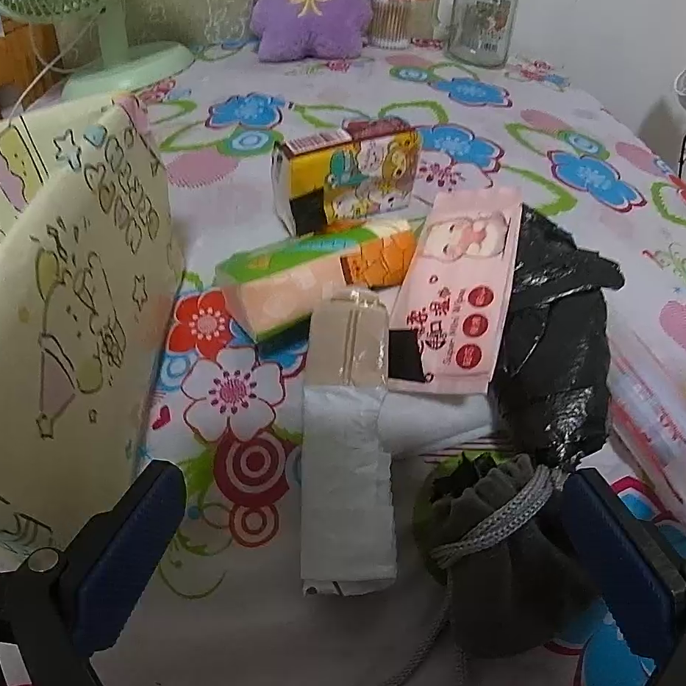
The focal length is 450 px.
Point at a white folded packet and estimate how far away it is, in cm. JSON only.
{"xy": [347, 484], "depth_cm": 12.2}
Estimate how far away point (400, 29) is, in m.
0.478
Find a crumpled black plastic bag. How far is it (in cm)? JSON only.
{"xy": [556, 337], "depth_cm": 14.7}
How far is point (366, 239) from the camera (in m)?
0.167
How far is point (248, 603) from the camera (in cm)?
12.1
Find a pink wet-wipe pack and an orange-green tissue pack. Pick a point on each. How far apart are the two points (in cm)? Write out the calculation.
Pink wet-wipe pack: at (457, 293), depth ≈ 15.2 cm
Orange-green tissue pack: at (318, 279), depth ≈ 15.8 cm
Offset in the image plane ≈ 4.9 cm
Depth offset = 15.8 − 15.2 = 0.6 cm
Distance = √(offset in the image plane² + depth offset²) = √(4.9² + 0.6²) = 4.9 cm
